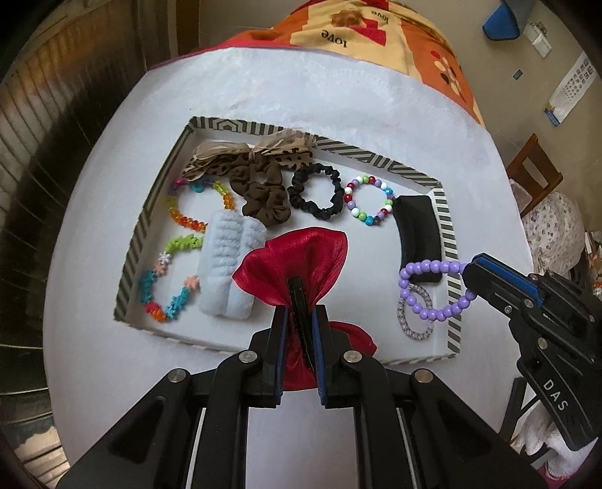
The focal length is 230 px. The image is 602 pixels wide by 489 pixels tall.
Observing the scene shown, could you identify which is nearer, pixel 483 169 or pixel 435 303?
pixel 435 303

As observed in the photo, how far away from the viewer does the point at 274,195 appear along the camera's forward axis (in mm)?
207

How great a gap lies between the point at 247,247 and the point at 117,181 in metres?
0.192

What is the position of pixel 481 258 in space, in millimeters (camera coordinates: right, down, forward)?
(113, 4, 113)

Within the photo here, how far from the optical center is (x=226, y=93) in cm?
26.1

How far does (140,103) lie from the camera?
0.762 feet

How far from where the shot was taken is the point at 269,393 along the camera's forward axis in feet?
0.218

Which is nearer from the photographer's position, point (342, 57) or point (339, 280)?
point (339, 280)

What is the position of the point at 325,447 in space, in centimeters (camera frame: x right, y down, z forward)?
(2.4, 19.1, 16.6)

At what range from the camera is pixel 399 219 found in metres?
0.254

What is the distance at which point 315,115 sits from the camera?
0.285 metres

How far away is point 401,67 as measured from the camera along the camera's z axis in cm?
29.6

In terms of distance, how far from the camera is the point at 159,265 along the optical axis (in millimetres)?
182

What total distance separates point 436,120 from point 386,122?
12.6 centimetres

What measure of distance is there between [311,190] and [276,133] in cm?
7.3

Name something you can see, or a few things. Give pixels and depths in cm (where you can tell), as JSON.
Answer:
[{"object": "white tabletop", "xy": [94, 357]}, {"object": "shiny red satin bow", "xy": [294, 260], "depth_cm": 12.0}, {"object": "round-bead purple bracelet", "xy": [433, 286]}, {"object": "striped tray", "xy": [450, 245], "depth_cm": 24.1}]

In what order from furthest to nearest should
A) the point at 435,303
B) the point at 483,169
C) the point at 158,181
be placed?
the point at 483,169 → the point at 435,303 → the point at 158,181

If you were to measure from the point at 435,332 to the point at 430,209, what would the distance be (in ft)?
0.483
